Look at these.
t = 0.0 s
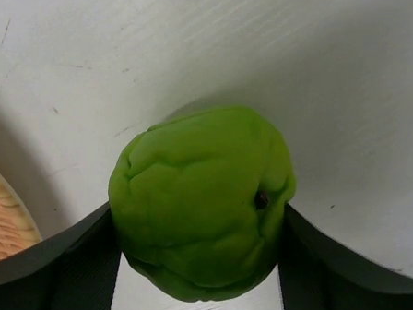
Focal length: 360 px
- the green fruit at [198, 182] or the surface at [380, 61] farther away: the surface at [380, 61]
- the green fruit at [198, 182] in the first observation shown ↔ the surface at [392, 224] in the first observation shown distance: 4.7 inches
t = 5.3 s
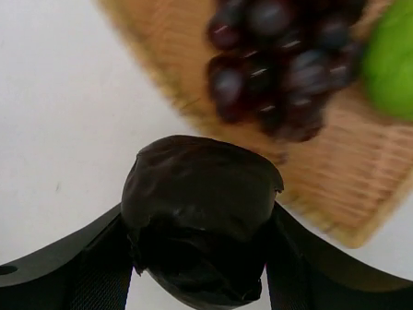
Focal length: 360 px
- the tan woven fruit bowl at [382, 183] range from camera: 8.8 inches
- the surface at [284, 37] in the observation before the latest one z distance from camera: 5.2 inches
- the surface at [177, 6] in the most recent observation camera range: 8.2 inches
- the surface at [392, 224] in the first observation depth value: 7.0 inches
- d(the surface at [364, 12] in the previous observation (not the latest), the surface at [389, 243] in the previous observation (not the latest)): 4.7 inches
